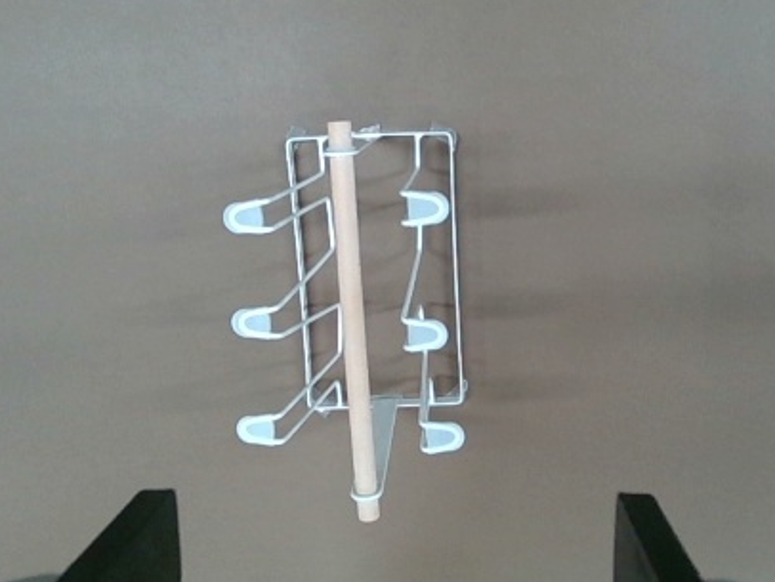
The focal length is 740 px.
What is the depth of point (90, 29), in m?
0.578
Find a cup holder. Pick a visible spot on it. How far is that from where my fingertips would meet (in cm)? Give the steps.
Where the fingertips would meet: at (396, 537), depth: about 16.4 cm
Cup holder: at (420, 334), depth: about 46.0 cm
Forward = object depth - fingertip depth = 46.0 - 16.4 = 29.6 cm
Right of the fingertips: about -0.3 cm
Down from the fingertips: about -1.5 cm
Straight-line distance = sqrt(forward^2 + right^2 + down^2) = sqrt(29.6^2 + (-0.3)^2 + (-1.5)^2) = 29.6 cm
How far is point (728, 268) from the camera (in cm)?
60.8
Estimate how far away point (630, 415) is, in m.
0.635
